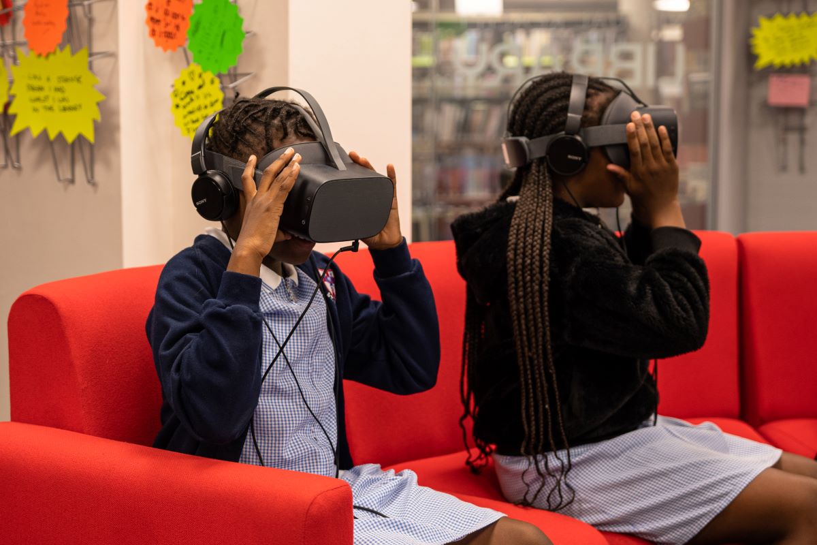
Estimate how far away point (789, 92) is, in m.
3.768
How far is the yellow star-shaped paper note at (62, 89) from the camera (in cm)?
215.6
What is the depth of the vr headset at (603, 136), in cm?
156.5
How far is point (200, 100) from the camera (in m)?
1.975
